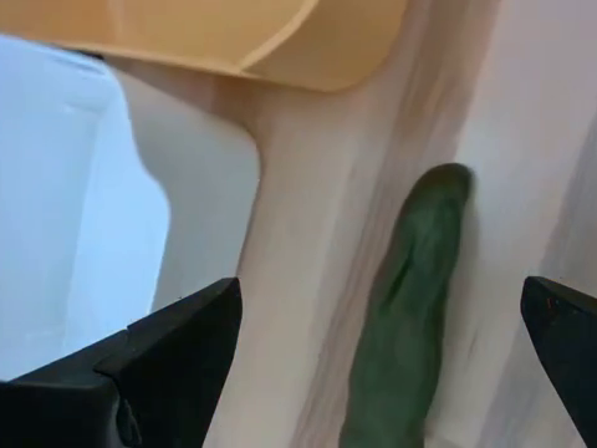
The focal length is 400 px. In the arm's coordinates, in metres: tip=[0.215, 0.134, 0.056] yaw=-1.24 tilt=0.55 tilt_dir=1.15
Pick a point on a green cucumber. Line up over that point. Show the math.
Green cucumber: pixel (409, 305)
Spot straight below the gripper: (417, 283)
Offset right in the picture: about -0.003 m
Offset up in the picture: about -0.009 m
Picture right, in the arm's axes = (cos(yaw), sin(yaw)) = (cos(-1.24), sin(-1.24)) = (0.325, -0.946)
Picture up, in the arm's axes = (-sin(yaw), cos(yaw)) = (0.946, 0.325)
Move = offset right * picture right + offset up * picture up = -0.003 * (0.325, -0.946) + (-0.009) * (0.946, 0.325) = (-0.009, 0.000) m
New position = tip + move = (0.215, 0.134) + (-0.009, 0.000) = (0.206, 0.134) m
Length of the move = sqrt((-0.009)^2 + 0.000^2) = 0.009 m
Lined up already (within 0.02 m)? 0.009 < 0.02, so yes
